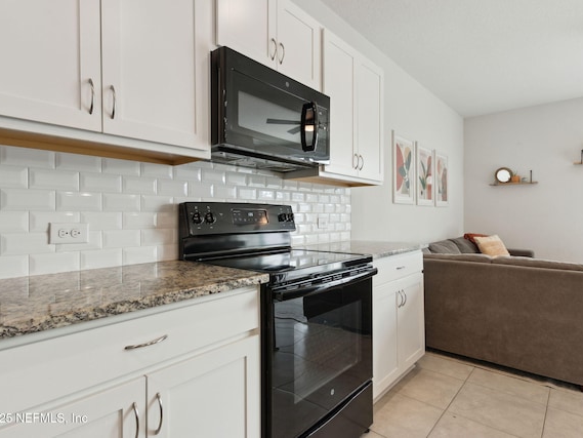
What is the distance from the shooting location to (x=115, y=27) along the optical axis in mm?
1122

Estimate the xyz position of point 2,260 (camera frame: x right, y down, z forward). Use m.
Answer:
(-0.98, 0.14, 1.14)

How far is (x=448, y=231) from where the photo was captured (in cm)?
471

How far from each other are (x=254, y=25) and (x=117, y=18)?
654 mm

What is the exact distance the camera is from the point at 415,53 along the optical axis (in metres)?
3.18

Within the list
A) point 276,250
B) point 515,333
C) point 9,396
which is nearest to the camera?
point 9,396

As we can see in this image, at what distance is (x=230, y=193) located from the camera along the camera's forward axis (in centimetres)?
183

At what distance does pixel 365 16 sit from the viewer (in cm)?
260

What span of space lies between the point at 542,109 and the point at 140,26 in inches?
215

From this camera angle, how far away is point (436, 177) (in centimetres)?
431

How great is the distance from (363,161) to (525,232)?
384cm

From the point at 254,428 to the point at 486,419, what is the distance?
150cm

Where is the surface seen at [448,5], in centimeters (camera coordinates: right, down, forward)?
(119, -161, 241)

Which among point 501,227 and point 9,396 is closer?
point 9,396

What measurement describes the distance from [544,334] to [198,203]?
2.49 meters

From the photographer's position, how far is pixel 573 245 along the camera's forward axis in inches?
170

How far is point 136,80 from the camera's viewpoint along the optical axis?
1.18m

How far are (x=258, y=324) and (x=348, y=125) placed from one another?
1.49 meters

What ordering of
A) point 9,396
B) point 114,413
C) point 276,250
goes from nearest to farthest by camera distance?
point 9,396 → point 114,413 → point 276,250

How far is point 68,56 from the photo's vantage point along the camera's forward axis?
1028 millimetres

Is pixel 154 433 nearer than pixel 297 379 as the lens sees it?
Yes

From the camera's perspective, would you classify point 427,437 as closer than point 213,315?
No

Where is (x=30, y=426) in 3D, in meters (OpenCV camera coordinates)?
(-0.56, 0.44, 0.72)
